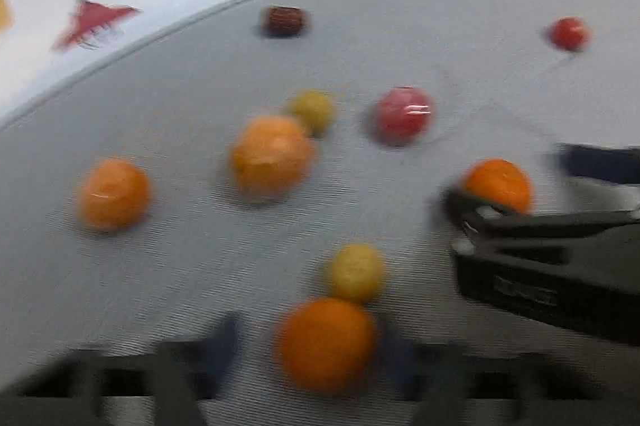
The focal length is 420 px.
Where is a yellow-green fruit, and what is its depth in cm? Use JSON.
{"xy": [357, 273], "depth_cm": 16.1}
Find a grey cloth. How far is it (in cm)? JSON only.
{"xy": [43, 294], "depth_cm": 17.5}
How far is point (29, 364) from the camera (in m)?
0.155
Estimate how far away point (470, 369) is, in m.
0.084
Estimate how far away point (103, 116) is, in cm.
24.0
